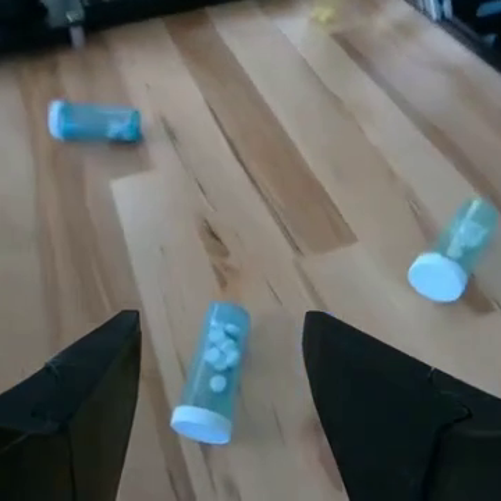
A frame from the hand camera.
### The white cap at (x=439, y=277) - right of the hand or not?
Yep.

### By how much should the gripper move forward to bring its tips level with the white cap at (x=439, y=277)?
About 0.114 m.

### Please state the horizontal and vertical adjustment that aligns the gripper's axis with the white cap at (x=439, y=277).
Right: 0.116 m; down: 0.033 m.

